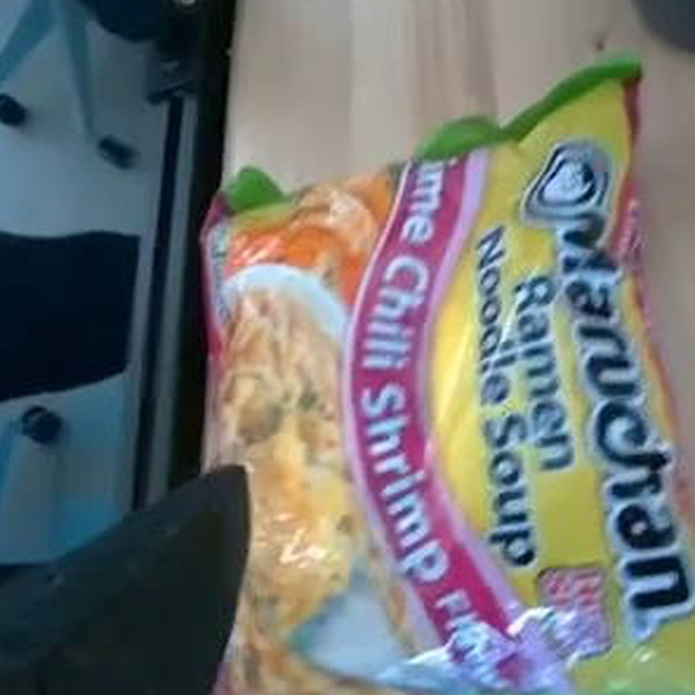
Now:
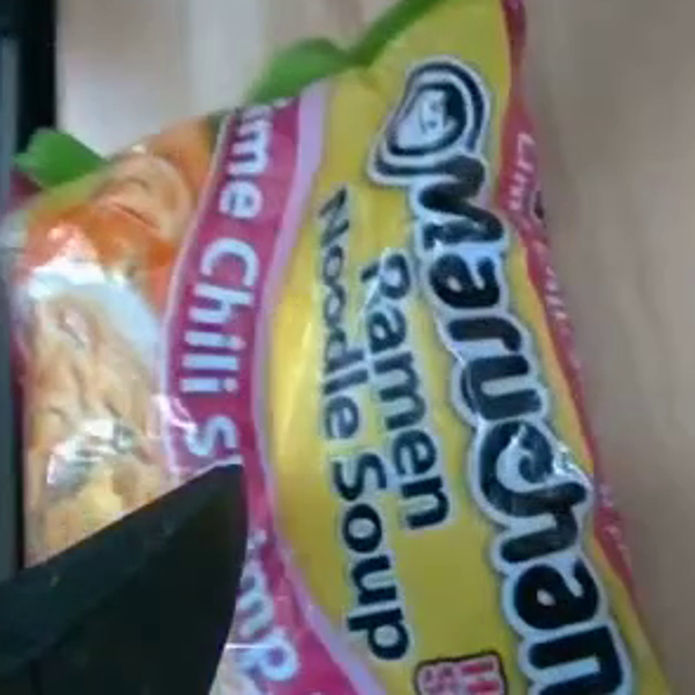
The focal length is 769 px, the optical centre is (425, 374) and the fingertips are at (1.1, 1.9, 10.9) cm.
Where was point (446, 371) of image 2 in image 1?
[575, 359]
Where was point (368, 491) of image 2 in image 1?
[512, 441]
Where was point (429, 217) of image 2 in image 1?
[568, 251]
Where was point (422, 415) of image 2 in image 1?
[558, 389]
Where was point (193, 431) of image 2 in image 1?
[368, 396]
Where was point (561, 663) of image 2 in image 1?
[648, 576]
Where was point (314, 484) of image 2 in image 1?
[468, 435]
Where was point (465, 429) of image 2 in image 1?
[587, 403]
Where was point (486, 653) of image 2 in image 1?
[593, 564]
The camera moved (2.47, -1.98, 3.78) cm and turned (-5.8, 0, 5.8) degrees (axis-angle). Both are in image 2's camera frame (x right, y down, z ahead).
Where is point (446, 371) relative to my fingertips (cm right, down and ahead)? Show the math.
In image 1: (575, 359)
Lens distortion: small
With the camera's turn undone = (575, 359) rotated by (5.8, 0, -5.8) degrees = (570, 266)
Disparity in x = 570 - 446 = 124 px
Pixels from centre = 570 - 425 = 145 px
Depth = (focal length * move right - pixels from centre * move ahead) / disparity = (769 * 2.47 - 145 * 3.78) / 124 = (1899.43 - 548.1) / 124 = 1351.33 / 124 = 10.9 cm
Right of the camera = (x - centre x) * depth / focal length = (446 - 425) * 10.9 / 769 = 0.3 cm
Down from the camera = (y - centre y) * depth / focal length = (371 - 374) * 10.9 / 769 = 0.0 cm
Offset = (right, down, depth) - fingertips = (0.3, 0.0, 10.9) - (1.1, 1.9, 10.9) = (-0.8, -1.9, 0.0) cm
Between the fingers? maybe
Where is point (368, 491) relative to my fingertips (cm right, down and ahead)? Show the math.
In image 1: (512, 441)
Lens distortion: small
With the camera's turn undone = (512, 441) rotated by (5.8, 0, -5.8) degrees = (514, 354)
Disparity in x = 514 - 368 = 146 px
Pixels from centre = 514 - 425 = 89 px
Depth = (focal length * move right - pixels from centre * move ahead) / disparity = (769 * 2.47 - 89 * 3.78) / 146 = (1899.43 - 336.42) / 146 = 1563.01 / 146 = 10.7 cm
Right of the camera = (x - centre x) * depth / focal length = (368 - 425) * 10.7 / 769 = -0.8 cm
Down from the camera = (y - centre y) * depth / focal length = (491 - 374) * 10.7 / 769 = 1.6 cm
Offset = (right, down, depth) - fingertips = (-0.8, 1.6, 10.7) - (1.1, 1.9, 10.9) = (-1.9, -0.3, -0.2) cm
Between the fingers? yes
